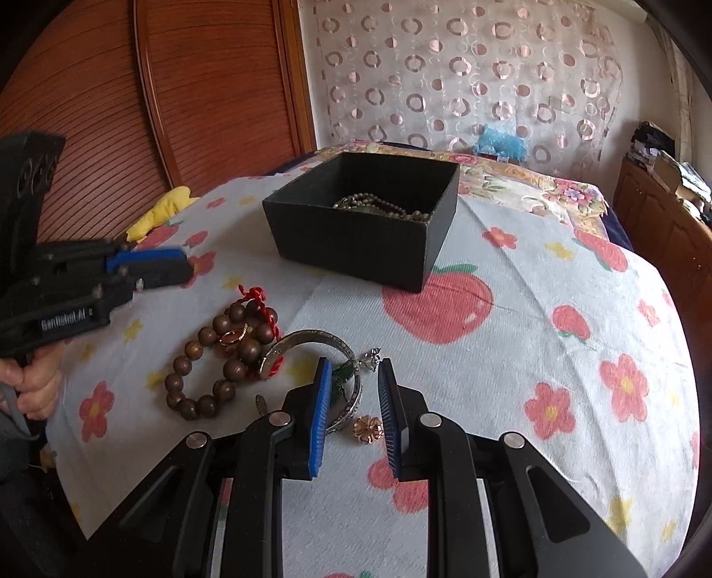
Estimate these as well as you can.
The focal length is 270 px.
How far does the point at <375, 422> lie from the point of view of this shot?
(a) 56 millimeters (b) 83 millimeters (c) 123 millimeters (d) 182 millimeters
c

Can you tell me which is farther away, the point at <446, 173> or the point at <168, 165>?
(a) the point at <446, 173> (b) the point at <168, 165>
b

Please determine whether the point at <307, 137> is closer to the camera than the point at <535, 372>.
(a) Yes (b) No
b

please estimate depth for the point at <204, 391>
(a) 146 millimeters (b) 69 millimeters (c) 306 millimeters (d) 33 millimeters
a

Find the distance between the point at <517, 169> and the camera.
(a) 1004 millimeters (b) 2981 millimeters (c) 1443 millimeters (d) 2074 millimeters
a

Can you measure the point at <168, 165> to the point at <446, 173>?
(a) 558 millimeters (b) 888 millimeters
b

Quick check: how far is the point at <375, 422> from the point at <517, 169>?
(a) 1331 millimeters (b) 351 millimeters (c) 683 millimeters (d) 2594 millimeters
a

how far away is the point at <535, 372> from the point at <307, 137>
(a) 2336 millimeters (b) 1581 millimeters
a

